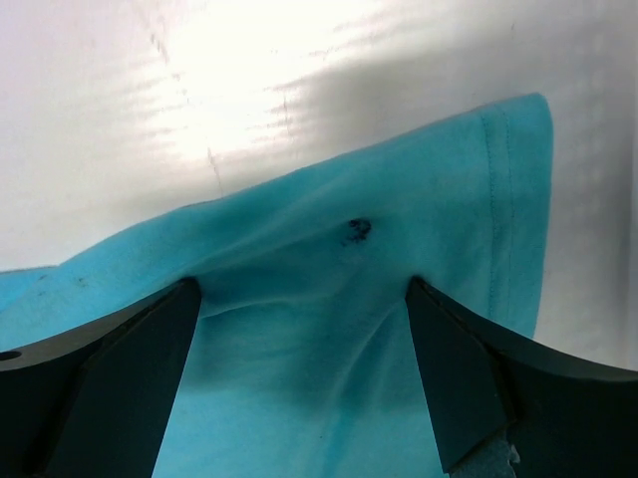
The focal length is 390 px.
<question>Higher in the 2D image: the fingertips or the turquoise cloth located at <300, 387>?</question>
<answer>The fingertips.</answer>
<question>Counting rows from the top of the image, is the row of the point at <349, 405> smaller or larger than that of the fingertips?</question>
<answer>Larger.</answer>
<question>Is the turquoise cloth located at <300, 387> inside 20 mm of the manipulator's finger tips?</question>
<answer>Nope.</answer>
